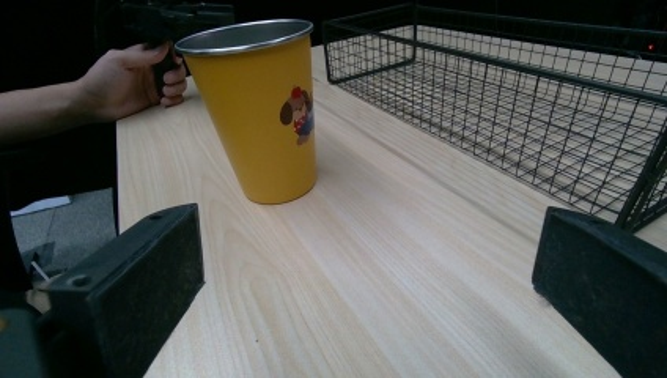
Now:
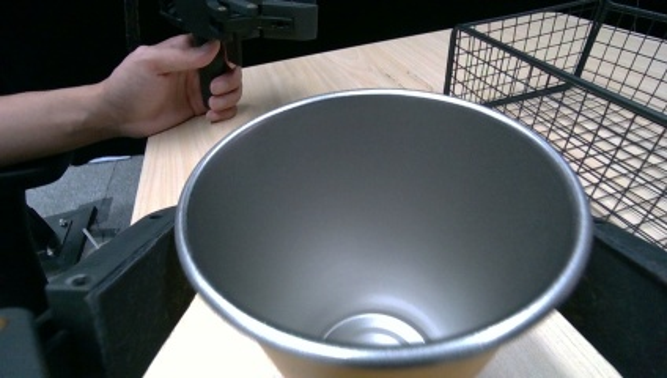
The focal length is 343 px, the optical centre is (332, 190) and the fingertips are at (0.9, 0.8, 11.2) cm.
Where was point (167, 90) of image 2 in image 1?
[131, 82]
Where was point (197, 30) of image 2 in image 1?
[155, 33]
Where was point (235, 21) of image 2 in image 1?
[180, 24]
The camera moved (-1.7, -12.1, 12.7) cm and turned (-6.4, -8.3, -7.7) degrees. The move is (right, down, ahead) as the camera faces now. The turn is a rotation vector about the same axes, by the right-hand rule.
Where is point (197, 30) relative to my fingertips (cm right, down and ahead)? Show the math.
In image 1: (155, 33)
Lens distortion: small
Without the rotation = (155, 33) rotated by (6.4, 8.3, 7.7) degrees = (230, -25)
Disparity in y = -25 − 30 = -55 px
Pixels from centre = -25 − 190 = -215 px
Depth = (focal length × move down − pixels from centre × move ahead) ÷ disparity = (343 × (-12.1) − (-215) × 12.7) ÷ (-55) = (-4150.3 − (-2730.5)) ÷ (-55) = -1419.8 ÷ (-55) = 25.8 cm
Right of the camera = (x − centre x) × depth ÷ focal length = (197 − 332) × 25.8 ÷ 343 = -10.2 cm
Down from the camera = (y − centre y) × depth ÷ focal length = (30 − 190) × 25.8 ÷ 343 = -12.0 cm
From the fingertips = (right, down, depth) − fingertips = (-10.2, -12.0, 25.8) − (0.9, 0.8, 11.2) = (-11.1, -12.8, 14.6) cm
If I closed now, would that point be between the fingertips? no
